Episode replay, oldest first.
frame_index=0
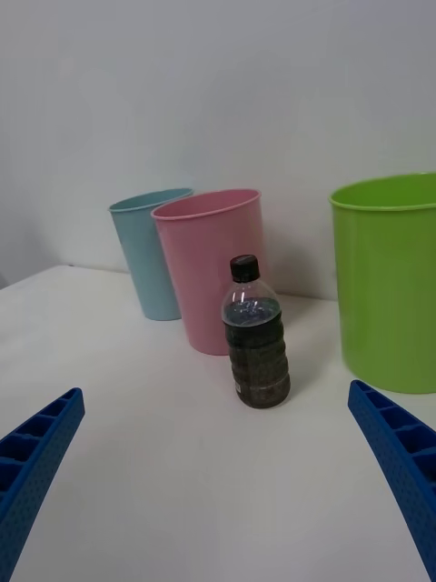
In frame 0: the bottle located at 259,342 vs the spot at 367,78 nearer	the bottle located at 259,342
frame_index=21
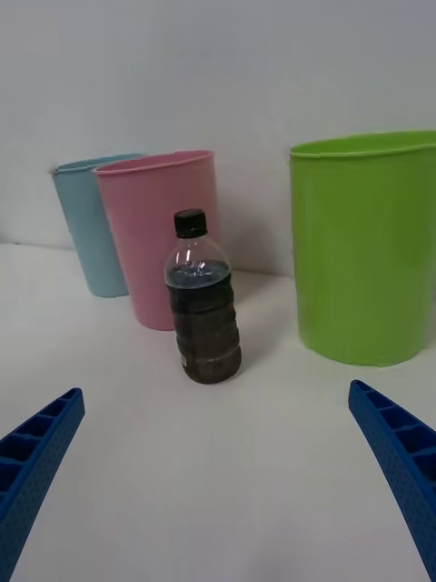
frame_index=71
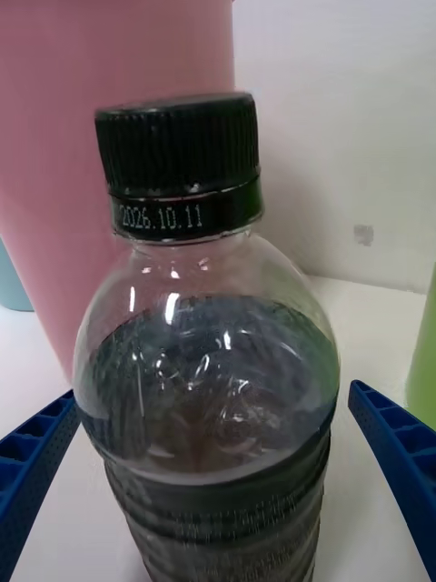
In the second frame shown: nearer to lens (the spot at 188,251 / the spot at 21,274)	the spot at 188,251
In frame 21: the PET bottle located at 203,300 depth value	35 cm
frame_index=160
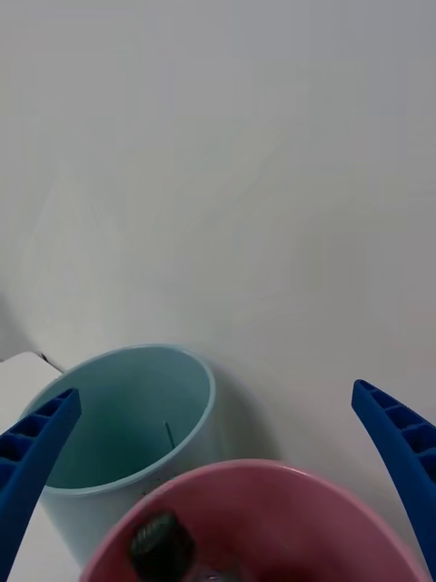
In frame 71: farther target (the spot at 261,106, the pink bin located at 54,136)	the spot at 261,106
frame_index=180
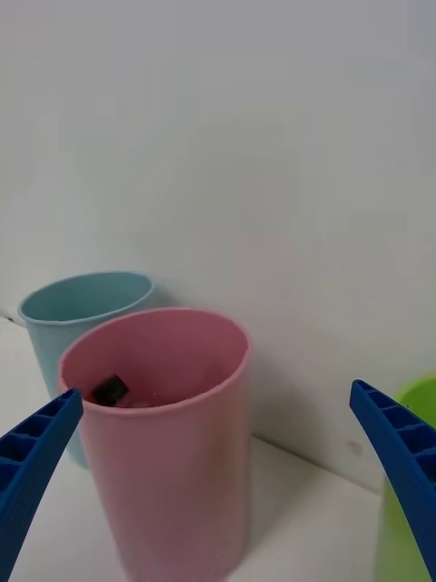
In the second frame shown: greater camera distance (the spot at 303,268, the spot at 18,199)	the spot at 18,199
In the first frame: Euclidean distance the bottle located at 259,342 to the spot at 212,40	49 cm
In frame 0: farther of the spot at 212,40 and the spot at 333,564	the spot at 212,40
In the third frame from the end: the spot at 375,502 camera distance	17 cm
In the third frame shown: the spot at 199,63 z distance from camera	15 cm
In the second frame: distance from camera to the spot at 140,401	38 cm
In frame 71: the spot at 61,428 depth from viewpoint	12 cm
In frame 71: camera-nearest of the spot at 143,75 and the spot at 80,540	the spot at 143,75
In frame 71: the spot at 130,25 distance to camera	13 cm
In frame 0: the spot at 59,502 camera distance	36 cm
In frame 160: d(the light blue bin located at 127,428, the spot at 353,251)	30 cm
